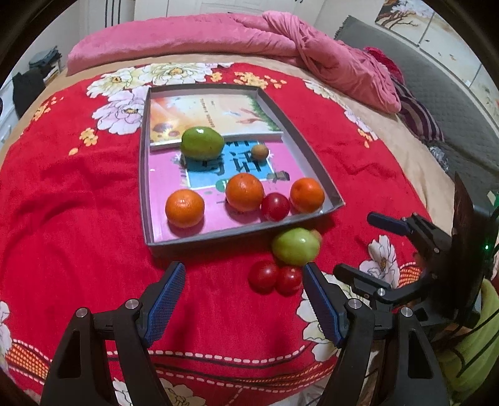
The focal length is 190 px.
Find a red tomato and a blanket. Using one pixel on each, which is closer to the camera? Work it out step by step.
Red tomato: pixel (276, 203), depth ≈ 19.7 cm
Blanket: pixel (356, 71), depth ≈ 47.0 cm
Compare the depths: 19.7 < 47.0
Closer to the camera: red tomato
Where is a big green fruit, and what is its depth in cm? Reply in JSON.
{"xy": [201, 143], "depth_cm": 20.6}
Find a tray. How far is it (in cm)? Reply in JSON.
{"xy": [165, 172], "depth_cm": 21.5}
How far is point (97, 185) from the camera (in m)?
0.19
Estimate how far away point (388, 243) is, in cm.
24.0
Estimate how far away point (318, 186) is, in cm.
20.9
